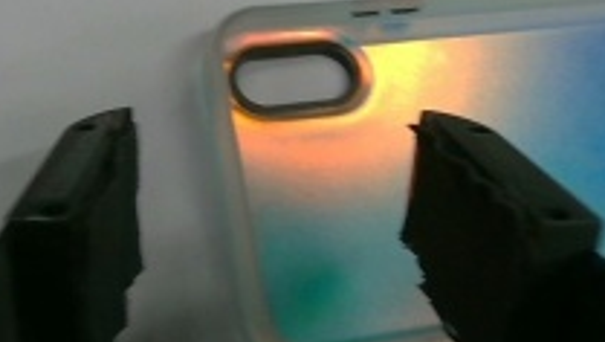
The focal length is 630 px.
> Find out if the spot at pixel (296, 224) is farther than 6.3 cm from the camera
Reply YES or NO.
YES
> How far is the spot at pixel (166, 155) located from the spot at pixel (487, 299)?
7.0 cm
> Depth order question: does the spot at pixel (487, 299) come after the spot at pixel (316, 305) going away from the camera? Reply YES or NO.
NO
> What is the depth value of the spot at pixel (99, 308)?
7.7 cm
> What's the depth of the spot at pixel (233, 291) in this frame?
12.1 cm
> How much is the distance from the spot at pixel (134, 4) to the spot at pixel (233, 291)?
6.8 cm
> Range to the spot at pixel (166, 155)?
12.8 cm
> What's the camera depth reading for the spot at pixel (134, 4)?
13.8 cm
